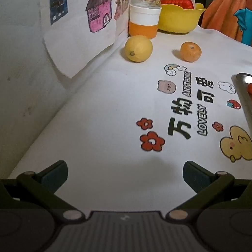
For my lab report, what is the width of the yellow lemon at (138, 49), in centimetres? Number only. 5.5
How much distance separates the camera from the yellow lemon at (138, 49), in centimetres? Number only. 32.7
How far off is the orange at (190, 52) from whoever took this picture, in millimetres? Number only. 355
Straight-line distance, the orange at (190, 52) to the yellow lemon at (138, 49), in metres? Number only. 0.119
